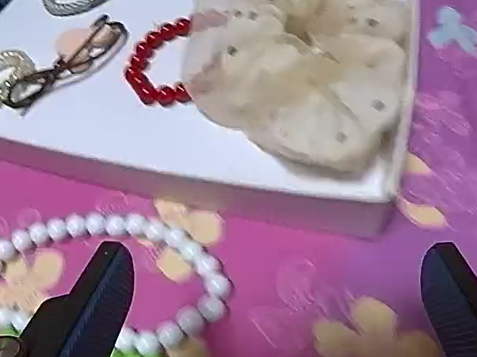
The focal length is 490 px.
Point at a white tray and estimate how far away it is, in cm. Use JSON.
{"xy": [91, 129], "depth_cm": 23.6}
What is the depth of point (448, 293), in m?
0.097
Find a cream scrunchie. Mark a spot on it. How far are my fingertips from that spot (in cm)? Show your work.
Where the fingertips would meet: pixel (274, 260), depth ≈ 12.9 cm
Cream scrunchie: pixel (294, 58), depth ≈ 21.5 cm
Forward = object depth − fingertip depth = 21.5 − 12.9 = 8.6 cm
Right of the fingertips ≈ 1.0 cm
Down from the fingertips ≈ -6.6 cm
Distance = √(forward² + right² + down²) = √(8.6² + 1.0² + (-6.6)²) = 10.9 cm
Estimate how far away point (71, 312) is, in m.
0.084
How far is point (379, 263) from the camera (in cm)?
18.3
